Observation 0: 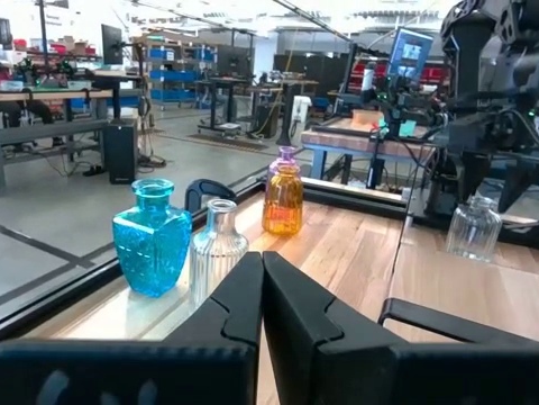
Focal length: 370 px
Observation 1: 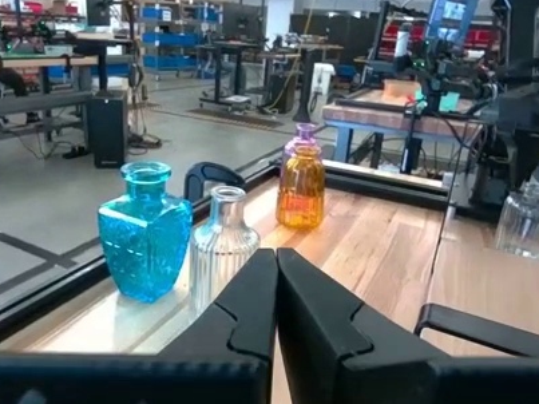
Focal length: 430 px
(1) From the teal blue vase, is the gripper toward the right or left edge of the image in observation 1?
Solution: right
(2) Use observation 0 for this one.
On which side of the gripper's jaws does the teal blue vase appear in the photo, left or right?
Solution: left
